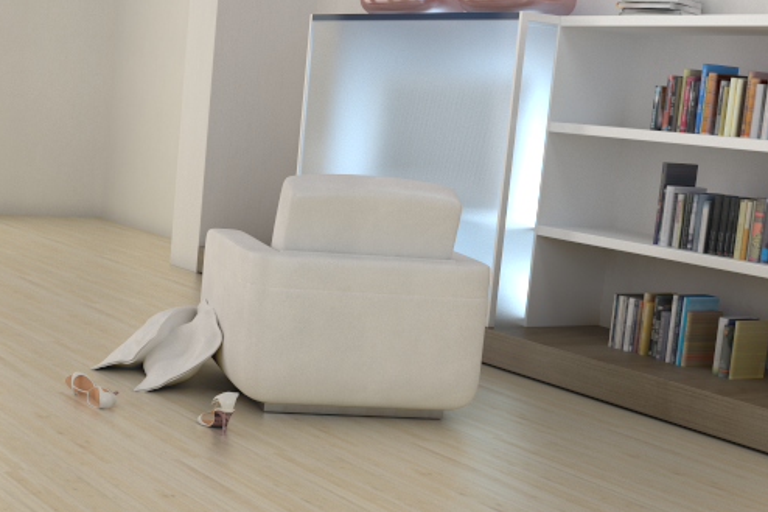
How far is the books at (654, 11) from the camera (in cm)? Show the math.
Endpoints: (619, 10), (698, 11)
Physical size ≈ 33.6 cm
Size in the image = √((698 - 619)² + (11 - 10)²) = 79 px
Focal length ≈ 1380 px
Distance = focal length · physical size / size in the image = 1380 · 33.6 / 79 = 586.9 cm
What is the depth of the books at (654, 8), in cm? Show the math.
Endpoints: (617, 7), (701, 8)
Physical size ≈ 35.8 cm
Size in the image = √((701 - 617)² + (8 - 7)²) = 84 px
Distance = focal length · physical size / size in the image = 1380 · 35.8 / 84 = 588.1 cm
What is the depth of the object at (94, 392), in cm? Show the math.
Endpoints: (67, 377), (113, 405)
Physical size ≈ 19.1 cm
Size in the image = √((113 - 67)² + (405 - 377)²) = 54 px
Distance = focal length · physical size / size in the image = 1380 · 19.1 / 54 = 488.1 cm
